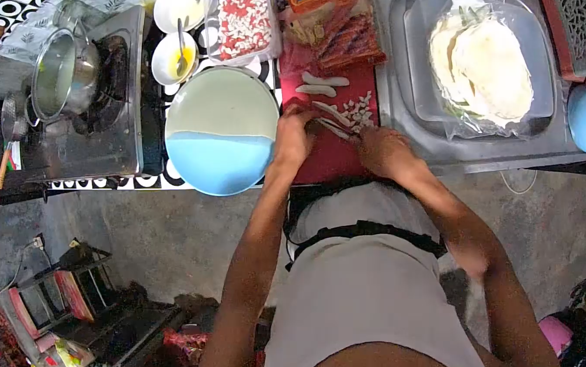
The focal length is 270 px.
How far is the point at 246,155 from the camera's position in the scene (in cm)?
52.5

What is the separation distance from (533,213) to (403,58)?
4.572 feet

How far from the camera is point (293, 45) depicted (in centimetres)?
46.3

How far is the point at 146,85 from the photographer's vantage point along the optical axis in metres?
0.526

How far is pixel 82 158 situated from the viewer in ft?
1.623

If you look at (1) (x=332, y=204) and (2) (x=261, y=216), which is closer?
(2) (x=261, y=216)

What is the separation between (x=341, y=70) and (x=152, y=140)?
440 mm

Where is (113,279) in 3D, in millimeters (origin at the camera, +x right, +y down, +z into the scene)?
(-1306, 731, 1541)

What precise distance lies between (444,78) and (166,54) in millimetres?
569

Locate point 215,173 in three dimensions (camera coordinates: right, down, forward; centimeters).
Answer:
(-16.3, -1.9, 54.4)

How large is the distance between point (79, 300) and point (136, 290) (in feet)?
1.532

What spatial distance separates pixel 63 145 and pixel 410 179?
77.9cm

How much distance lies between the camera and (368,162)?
407mm

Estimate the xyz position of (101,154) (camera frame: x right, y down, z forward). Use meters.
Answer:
(-0.428, -0.055, 0.482)

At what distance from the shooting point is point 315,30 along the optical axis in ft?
1.391

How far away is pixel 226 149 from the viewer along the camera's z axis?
53.1cm

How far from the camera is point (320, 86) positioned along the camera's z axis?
48.4cm

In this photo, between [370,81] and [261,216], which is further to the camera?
[370,81]

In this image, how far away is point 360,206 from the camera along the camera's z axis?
0.419 meters

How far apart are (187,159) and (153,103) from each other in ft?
0.518
